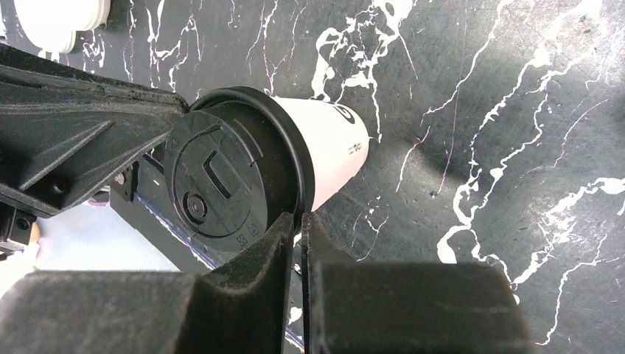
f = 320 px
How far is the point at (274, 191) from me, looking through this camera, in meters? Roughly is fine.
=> 0.14 m.
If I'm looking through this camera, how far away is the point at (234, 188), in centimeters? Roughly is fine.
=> 15 cm.
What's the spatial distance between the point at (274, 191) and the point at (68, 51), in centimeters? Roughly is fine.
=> 46 cm.
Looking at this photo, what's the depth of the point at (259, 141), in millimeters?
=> 140 mm.
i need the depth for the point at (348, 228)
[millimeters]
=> 273 mm.
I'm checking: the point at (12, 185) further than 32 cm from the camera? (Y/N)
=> N.
